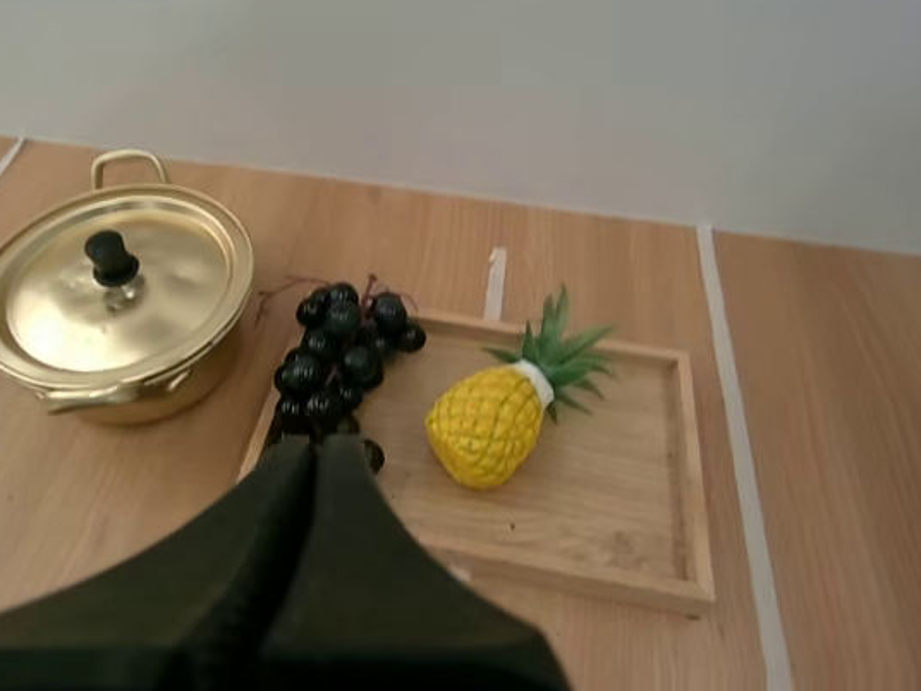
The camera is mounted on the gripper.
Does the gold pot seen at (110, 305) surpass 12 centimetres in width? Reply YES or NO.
YES
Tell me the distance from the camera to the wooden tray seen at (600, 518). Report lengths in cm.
~37.9 centimetres
